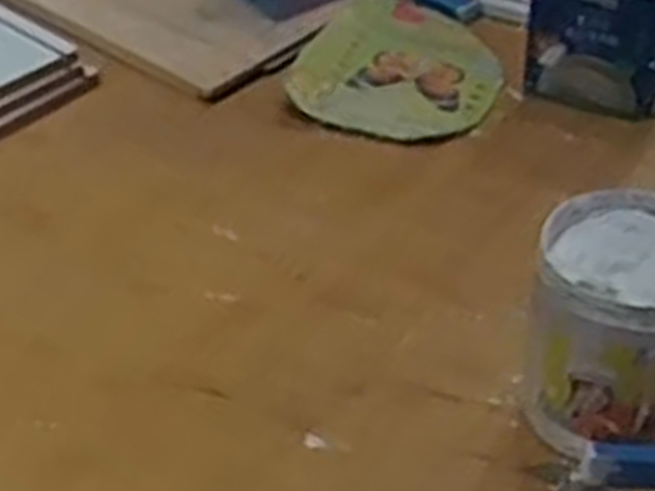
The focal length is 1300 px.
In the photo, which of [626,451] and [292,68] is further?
[292,68]

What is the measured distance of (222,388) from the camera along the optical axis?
0.762 metres

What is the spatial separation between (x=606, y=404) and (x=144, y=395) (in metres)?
0.261

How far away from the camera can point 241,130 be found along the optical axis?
3.187 ft

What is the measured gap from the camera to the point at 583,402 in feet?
2.280

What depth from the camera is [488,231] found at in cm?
88.1

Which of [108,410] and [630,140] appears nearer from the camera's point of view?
[108,410]

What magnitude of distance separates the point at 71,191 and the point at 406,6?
35.6 centimetres

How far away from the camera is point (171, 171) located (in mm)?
931

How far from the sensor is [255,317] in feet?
2.648

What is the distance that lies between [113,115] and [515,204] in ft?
1.034

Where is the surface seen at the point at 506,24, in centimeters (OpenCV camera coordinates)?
(15.1, -18.7, 110.9)

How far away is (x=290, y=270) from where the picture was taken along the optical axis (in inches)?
33.25

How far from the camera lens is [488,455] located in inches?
28.72

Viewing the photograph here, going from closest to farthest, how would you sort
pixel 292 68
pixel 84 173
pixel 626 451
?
pixel 626 451
pixel 84 173
pixel 292 68

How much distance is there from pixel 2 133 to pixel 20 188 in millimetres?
68

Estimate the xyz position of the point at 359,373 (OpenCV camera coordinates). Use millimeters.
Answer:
(18, 75, 767)

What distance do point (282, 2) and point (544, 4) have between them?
0.756 feet

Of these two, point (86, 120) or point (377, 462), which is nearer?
point (377, 462)

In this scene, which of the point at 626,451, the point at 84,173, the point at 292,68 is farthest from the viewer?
the point at 292,68

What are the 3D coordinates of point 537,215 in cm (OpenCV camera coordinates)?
(14.2, -2.0, 89.2)

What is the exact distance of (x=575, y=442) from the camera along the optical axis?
28.40 inches

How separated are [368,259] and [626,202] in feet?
0.612
